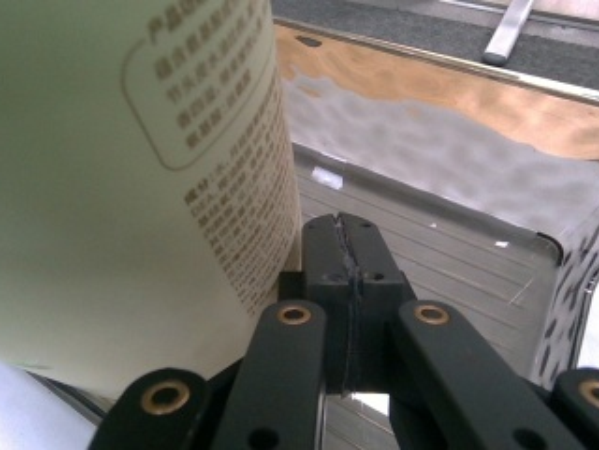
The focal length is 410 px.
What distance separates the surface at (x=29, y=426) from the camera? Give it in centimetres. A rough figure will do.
16 centimetres
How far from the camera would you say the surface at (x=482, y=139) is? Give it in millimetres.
166 millimetres
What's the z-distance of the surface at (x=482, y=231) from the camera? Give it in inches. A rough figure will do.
8 inches
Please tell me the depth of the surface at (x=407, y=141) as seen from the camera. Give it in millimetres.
187 millimetres
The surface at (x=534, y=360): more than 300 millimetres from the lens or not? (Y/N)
N
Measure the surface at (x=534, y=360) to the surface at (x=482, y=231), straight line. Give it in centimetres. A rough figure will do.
6 centimetres
